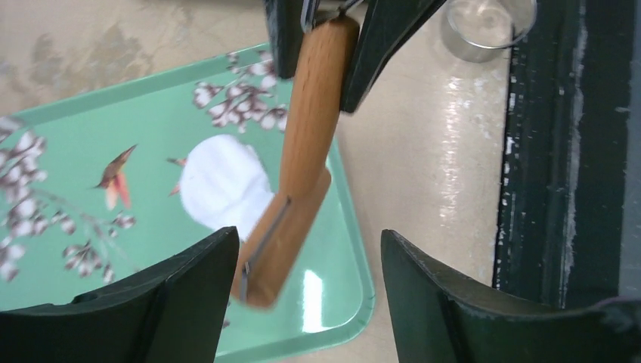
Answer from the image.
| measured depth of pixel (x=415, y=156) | 0.33m |
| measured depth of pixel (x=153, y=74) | 0.34m |
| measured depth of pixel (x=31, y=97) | 0.36m |
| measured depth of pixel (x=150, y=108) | 0.35m |
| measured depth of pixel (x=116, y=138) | 0.35m |
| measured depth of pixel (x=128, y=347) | 0.07m |
